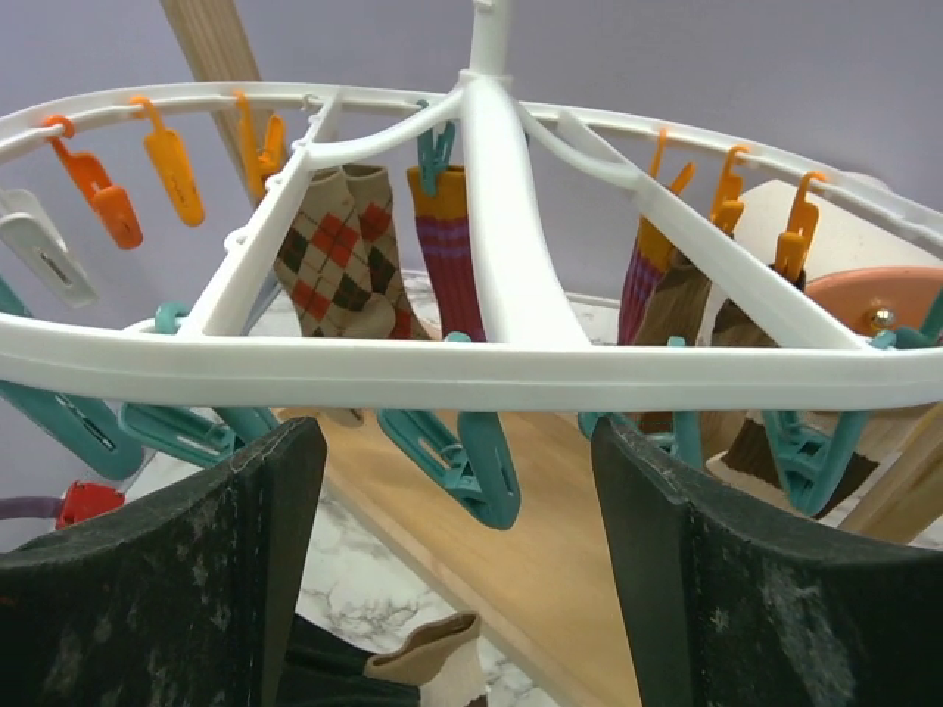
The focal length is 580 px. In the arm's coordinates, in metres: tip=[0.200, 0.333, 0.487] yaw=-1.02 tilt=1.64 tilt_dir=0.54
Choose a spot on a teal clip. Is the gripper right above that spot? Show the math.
Teal clip: pixel (479, 472)
Where the gripper would land: (457, 452)
Gap right in the image ~ 0.006 m
Gap up in the image ~ -0.004 m
Image right, in the arm's axes = (cos(yaw), sin(yaw)) = (cos(-1.02), sin(-1.02)) = (0.523, -0.852)
Image up, in the arm's axes = (-sin(yaw), cos(yaw)) = (0.852, 0.523)
Move = gap right * image right + gap up * image up = 0.006 * (0.523, -0.852) + (-0.004) * (0.852, 0.523) = (0.000, -0.007) m
Goal = tip + move = (0.200, 0.333) + (0.000, -0.007) = (0.200, 0.326) m
Length of the move = sqrt(0.000**2 + (-0.007)**2) = 0.007 m
Lined up (within 0.02 m)? 0.007 < 0.02, so yes
